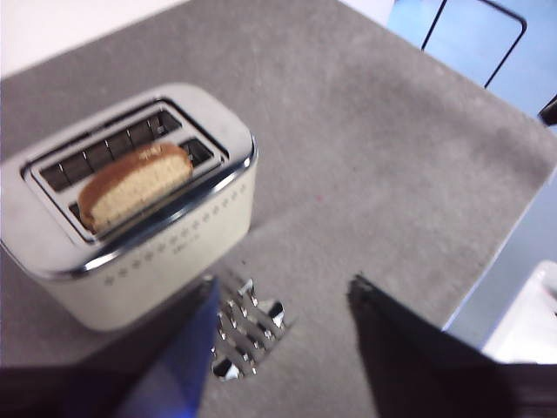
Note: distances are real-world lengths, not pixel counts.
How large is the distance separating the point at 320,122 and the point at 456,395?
67.0cm

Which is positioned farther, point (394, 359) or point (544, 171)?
point (544, 171)

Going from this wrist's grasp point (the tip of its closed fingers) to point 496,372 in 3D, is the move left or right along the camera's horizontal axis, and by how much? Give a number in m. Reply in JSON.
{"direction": "right", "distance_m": 0.030}

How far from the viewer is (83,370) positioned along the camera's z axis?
2.38 inches

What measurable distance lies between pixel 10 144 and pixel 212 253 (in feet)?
1.204

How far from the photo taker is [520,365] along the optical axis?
57mm

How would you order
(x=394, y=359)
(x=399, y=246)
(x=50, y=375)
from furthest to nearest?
(x=399, y=246) → (x=394, y=359) → (x=50, y=375)

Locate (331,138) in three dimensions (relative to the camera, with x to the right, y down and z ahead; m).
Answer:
(0.080, -0.123, 0.689)

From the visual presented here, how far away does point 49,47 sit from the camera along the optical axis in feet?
2.268

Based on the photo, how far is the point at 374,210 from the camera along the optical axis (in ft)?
2.025

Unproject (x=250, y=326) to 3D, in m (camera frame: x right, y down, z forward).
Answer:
(-0.044, 0.148, 0.501)

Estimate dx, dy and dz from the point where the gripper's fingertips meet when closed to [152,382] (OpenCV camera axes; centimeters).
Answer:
(-2.7, 0.8, -5.3)

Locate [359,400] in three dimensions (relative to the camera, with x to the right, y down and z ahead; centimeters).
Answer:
(8.7, 22.6, 47.0)

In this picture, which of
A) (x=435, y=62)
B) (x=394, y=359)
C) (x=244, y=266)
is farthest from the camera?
(x=435, y=62)

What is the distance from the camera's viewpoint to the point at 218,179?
0.396 meters

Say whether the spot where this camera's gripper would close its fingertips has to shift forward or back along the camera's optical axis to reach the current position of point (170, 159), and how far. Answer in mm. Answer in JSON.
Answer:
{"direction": "forward", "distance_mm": 234}

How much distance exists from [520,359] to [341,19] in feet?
2.455

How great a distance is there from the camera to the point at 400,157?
26.90 inches

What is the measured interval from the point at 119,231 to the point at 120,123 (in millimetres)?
134

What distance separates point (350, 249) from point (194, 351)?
1.597 ft

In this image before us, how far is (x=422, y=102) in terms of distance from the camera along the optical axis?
76.8 cm

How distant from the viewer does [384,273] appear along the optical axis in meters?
0.559

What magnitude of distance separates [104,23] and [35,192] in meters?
0.515

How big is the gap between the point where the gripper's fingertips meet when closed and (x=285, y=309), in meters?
0.398

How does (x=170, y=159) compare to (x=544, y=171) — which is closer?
(x=170, y=159)

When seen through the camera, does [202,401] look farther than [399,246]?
No

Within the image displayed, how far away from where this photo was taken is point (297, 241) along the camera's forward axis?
0.572 m
